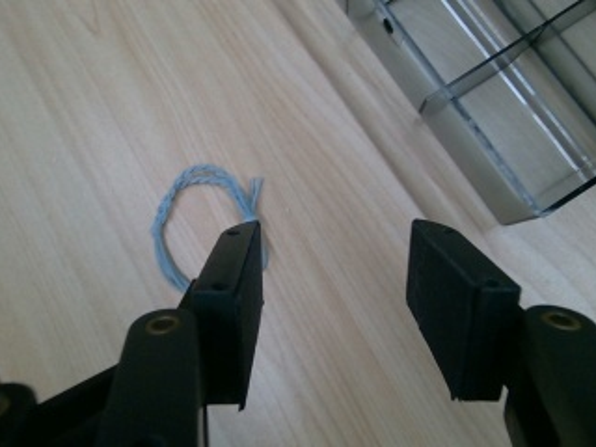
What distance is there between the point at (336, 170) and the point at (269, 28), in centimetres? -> roughly 8.1 centimetres
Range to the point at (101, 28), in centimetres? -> About 21.1 centimetres.
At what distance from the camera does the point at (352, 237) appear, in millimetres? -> About 186 millimetres from the camera.
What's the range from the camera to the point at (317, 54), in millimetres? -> Approximately 199 millimetres.
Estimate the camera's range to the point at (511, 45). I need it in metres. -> Close to 0.176 metres.
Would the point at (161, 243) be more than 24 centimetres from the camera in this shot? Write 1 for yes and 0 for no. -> 0
